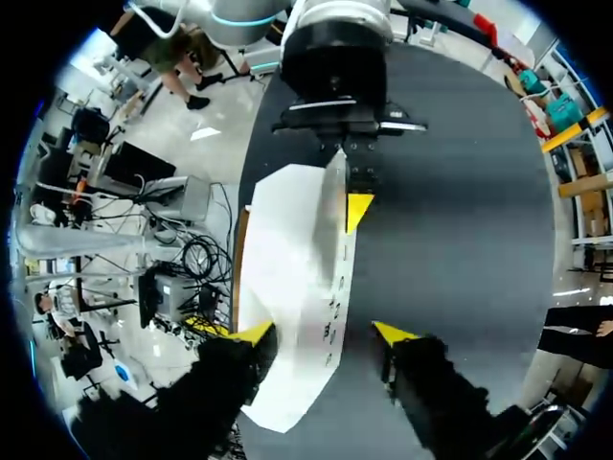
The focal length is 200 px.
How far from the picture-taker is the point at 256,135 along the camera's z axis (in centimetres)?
30.2

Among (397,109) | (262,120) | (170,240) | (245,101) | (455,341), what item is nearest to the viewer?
(397,109)

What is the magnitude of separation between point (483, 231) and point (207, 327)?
4.596 ft

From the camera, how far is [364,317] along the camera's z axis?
0.27 meters

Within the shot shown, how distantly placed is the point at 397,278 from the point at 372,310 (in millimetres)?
58

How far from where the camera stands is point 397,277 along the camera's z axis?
0.27 metres

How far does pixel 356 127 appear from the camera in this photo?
13.6 cm

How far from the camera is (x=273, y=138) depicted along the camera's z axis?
0.30 meters

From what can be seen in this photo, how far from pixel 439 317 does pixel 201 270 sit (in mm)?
1126

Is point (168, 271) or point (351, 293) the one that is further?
point (168, 271)

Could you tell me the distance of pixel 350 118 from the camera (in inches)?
5.20

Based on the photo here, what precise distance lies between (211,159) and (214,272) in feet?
2.59

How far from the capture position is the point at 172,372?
3.791 feet

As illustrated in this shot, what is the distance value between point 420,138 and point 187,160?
1.59m

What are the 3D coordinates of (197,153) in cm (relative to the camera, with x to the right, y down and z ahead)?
(-91.8, -68.6, 119.0)

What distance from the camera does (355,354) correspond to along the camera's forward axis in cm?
26.9

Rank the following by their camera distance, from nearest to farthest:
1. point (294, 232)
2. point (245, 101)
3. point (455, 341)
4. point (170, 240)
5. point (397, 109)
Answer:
point (294, 232) < point (397, 109) < point (455, 341) < point (170, 240) < point (245, 101)

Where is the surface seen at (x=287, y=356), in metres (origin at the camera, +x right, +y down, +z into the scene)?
(-0.020, 0.071, 0.113)

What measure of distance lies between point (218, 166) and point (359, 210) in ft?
4.32

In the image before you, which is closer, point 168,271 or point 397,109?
point 397,109

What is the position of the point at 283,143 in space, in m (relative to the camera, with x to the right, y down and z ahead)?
(-0.059, -0.167, 0.295)

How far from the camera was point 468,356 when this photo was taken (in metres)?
0.24

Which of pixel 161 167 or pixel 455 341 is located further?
pixel 161 167
